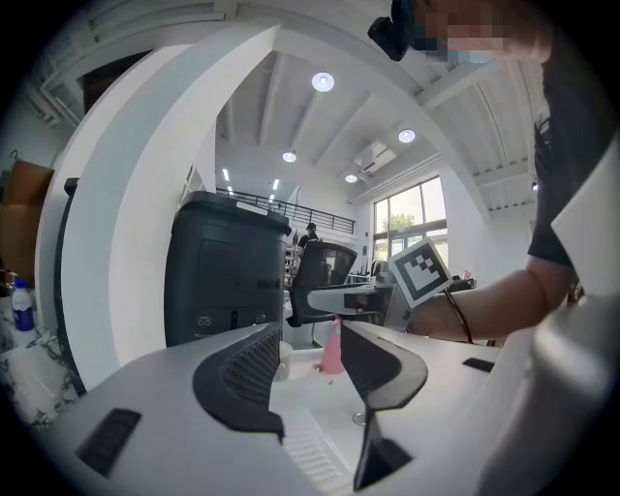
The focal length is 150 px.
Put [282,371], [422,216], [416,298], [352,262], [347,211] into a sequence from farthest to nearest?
1. [347,211]
2. [422,216]
3. [352,262]
4. [282,371]
5. [416,298]

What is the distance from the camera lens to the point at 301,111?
156.50 inches

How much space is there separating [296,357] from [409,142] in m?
6.52

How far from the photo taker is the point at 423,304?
0.15m

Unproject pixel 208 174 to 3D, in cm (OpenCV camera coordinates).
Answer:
(-182.7, -132.1, 215.3)

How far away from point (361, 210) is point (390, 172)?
2362 mm

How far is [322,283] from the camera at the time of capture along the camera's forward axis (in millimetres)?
1066

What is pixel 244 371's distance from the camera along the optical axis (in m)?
0.07

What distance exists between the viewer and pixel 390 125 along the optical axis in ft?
11.92

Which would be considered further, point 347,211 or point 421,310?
point 347,211

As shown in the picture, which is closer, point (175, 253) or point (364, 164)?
point (175, 253)

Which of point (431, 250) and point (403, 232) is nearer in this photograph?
point (431, 250)

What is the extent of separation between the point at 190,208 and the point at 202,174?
2.09m

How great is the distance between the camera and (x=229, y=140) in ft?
15.83

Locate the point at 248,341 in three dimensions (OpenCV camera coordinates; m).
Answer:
(-0.038, 0.056, 0.076)

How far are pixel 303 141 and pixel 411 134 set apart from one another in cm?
389.4

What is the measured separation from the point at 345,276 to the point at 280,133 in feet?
20.49

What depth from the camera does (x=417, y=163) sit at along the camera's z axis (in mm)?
3918

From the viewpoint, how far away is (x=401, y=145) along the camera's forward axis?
13.825 ft

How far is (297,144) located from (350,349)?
6.71 meters

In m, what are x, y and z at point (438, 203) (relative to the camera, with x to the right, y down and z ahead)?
(4.285, -1.494, 3.884)

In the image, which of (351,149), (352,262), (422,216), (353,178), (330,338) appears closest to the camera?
(330,338)

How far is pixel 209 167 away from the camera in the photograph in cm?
214.0
